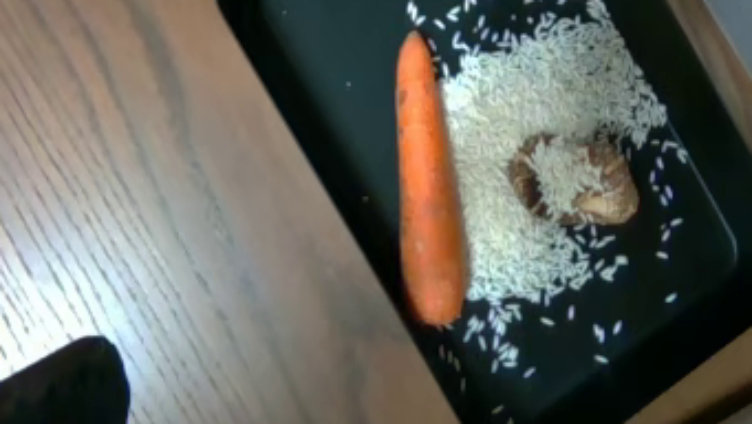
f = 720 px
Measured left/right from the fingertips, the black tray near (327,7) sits 0.068m left.
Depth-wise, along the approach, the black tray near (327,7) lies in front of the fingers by 0.267m.
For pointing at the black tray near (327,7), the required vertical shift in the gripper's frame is down.
